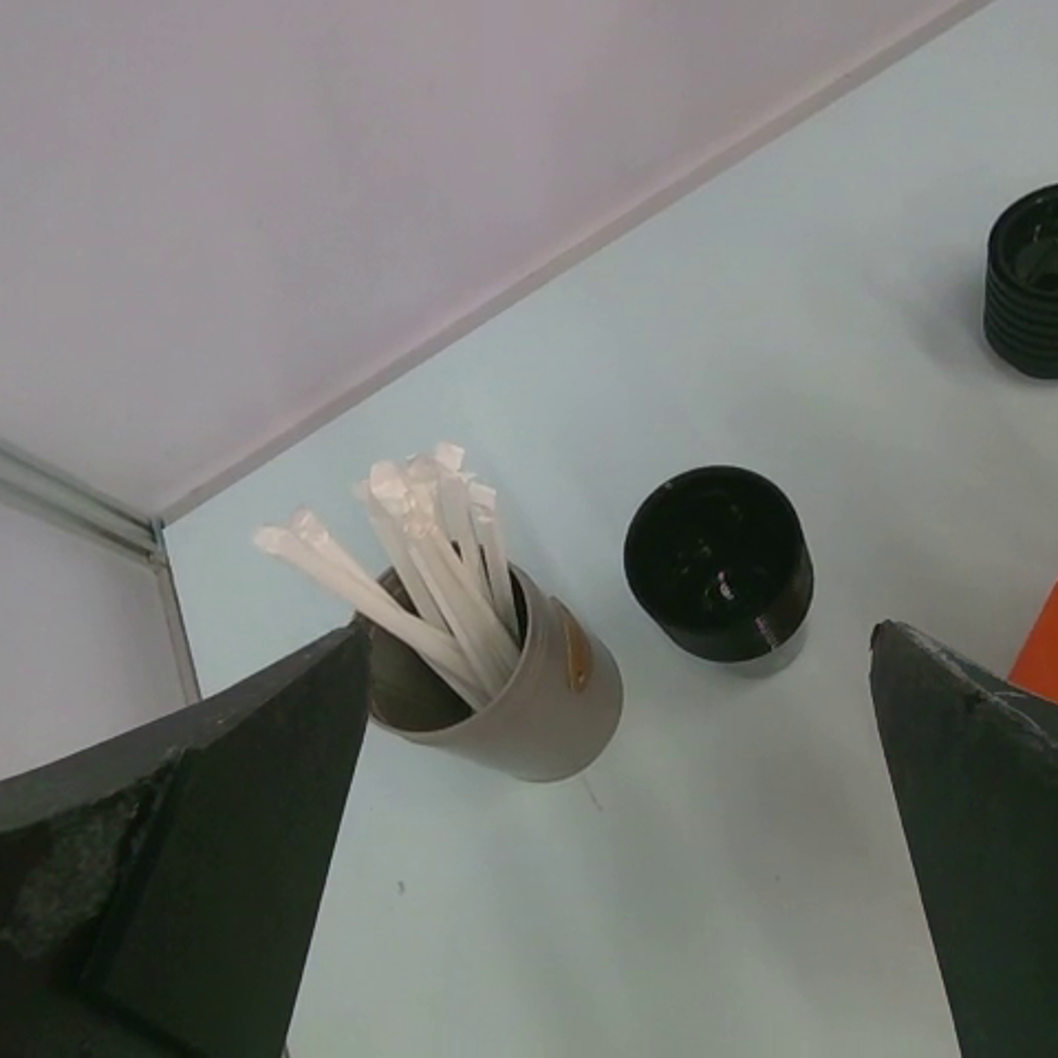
Hey, how wide's the cup at pixel <719, 571>? Answer in a sentence. -> Side to side, the width of the cup at pixel <719, 571> is about 9.2 cm.
What's the range from the camera to the cup at pixel <719, 571>? Answer in a sentence. -> The cup at pixel <719, 571> is at a depth of 50.2 cm.
